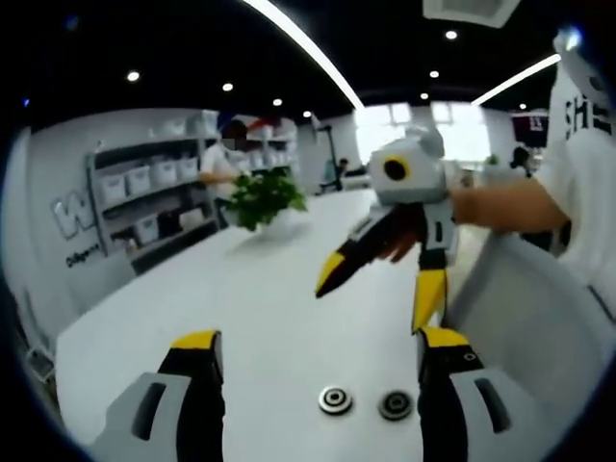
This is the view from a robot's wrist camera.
The camera depth at the leafy plant at x=266, y=197 is 0.79 metres.
The spot at x=172, y=115 has a depth from the camera of 2.02 metres.
The Euclidean distance from the leafy plant at x=266, y=197 to the spot at x=172, y=115 measures 2.73 metres.
From the look of it, the spot at x=442, y=123 is 3.57 metres from the camera.
A string stretched from the spot at x=273, y=226 to the spot at x=363, y=276 would measure 0.50 metres.
